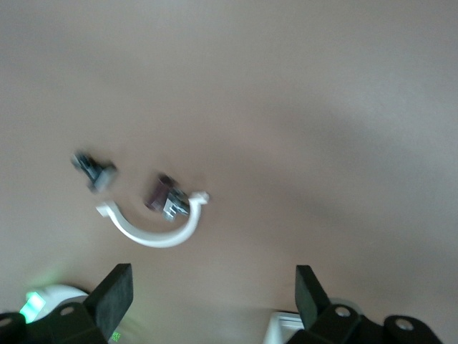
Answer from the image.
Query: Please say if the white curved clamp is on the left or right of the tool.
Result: The answer is left.
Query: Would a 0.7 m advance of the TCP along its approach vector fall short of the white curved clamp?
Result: No.
